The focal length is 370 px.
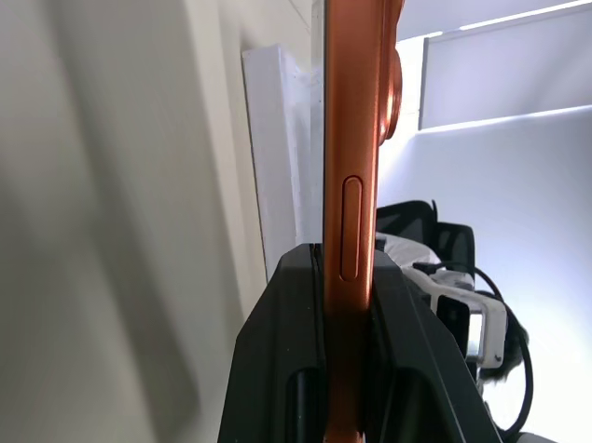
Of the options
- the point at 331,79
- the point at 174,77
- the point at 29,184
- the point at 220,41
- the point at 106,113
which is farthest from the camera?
the point at 220,41

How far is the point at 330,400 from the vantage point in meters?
0.070

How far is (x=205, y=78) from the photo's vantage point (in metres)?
0.173

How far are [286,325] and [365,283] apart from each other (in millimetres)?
16

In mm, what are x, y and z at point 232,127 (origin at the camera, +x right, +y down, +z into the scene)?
(-34, -51, 197)

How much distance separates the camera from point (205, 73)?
174mm

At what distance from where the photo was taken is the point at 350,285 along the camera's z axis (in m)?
0.066

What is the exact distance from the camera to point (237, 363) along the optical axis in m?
0.060

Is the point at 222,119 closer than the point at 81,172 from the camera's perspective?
No

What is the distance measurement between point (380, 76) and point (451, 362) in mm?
49

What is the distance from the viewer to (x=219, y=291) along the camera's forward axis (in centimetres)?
16.4

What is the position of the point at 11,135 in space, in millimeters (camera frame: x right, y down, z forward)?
(-63, -19, 81)

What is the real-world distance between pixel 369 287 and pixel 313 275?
1.3 centimetres

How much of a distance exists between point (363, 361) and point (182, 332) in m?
0.082

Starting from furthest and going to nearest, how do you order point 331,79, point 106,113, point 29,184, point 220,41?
point 220,41
point 106,113
point 29,184
point 331,79

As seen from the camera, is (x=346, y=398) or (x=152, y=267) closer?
(x=346, y=398)

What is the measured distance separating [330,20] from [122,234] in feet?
0.276

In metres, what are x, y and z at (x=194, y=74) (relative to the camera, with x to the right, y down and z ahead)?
(-0.045, -0.066, 0.163)

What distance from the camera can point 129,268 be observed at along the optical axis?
110 mm

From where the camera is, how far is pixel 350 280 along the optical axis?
0.066 metres

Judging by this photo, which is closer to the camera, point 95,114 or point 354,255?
point 354,255

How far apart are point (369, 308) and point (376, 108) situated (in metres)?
0.036

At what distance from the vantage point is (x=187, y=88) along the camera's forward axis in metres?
0.157
